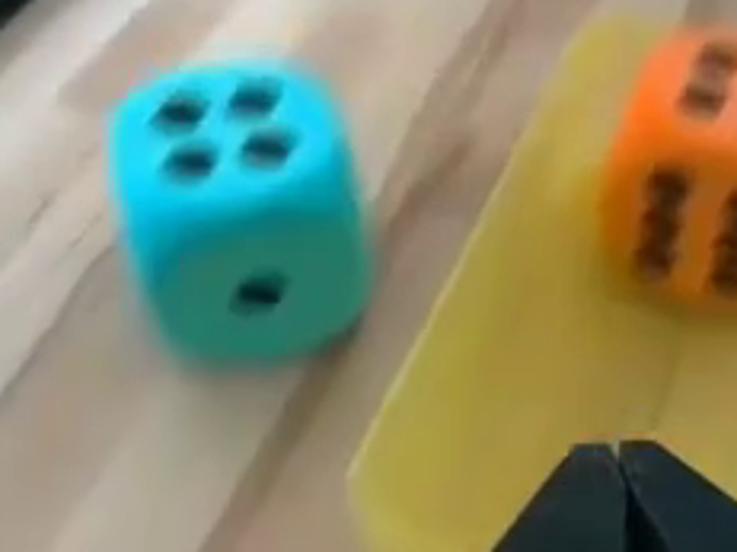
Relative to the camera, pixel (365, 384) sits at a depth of 0.390 m.
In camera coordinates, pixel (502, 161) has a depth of 0.471 m.
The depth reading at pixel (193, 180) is 0.359 m.
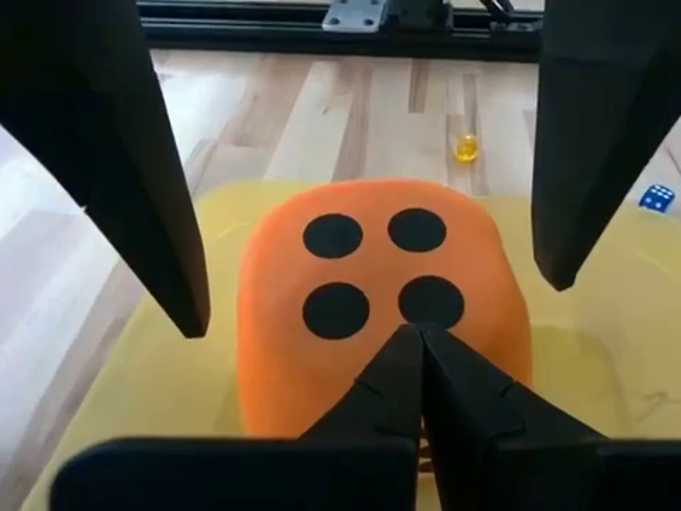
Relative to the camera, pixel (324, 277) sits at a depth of 0.130 m.
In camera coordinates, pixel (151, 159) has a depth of 0.085 m.
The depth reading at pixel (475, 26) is 0.425 m.
